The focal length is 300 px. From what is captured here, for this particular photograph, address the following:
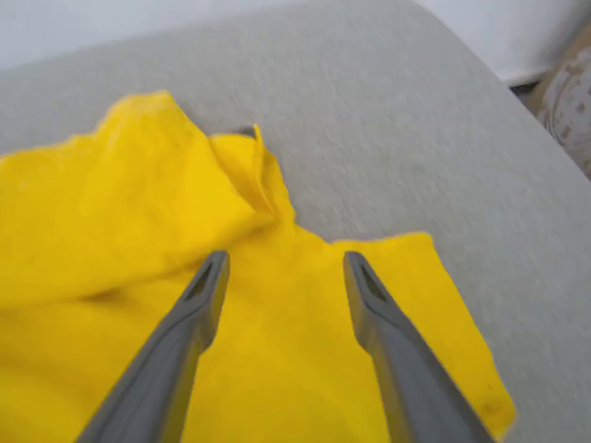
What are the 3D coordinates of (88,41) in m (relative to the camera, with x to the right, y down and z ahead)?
(-0.257, -0.225, 0.360)

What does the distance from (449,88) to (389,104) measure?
5.4 cm

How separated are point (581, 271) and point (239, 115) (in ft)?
0.740

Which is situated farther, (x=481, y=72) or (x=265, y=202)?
(x=481, y=72)

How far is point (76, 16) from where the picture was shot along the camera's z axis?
33.3cm

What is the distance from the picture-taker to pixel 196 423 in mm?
129

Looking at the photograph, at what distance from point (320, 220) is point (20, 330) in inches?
6.36

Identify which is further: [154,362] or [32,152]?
[32,152]

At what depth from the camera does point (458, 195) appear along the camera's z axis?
0.187 metres

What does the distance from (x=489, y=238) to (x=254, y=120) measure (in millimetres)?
163

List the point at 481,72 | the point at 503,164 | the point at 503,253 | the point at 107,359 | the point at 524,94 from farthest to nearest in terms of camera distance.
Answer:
the point at 524,94 → the point at 481,72 → the point at 503,164 → the point at 503,253 → the point at 107,359

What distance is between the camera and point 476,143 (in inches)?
8.16

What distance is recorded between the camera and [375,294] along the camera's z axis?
0.295 feet

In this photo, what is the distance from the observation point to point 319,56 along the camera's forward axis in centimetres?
24.6

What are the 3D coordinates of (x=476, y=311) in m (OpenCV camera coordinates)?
(0.091, 0.046, 0.156)

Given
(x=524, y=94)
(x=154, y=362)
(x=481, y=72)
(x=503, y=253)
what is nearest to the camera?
(x=154, y=362)

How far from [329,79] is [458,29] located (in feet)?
1.311

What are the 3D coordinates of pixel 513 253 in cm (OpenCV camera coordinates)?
(12.1, 1.8, 17.1)

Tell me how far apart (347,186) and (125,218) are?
12.5cm

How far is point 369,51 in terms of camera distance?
9.95 inches

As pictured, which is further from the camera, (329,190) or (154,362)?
(329,190)

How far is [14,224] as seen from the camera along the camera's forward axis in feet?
0.513

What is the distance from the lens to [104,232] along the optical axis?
0.154m
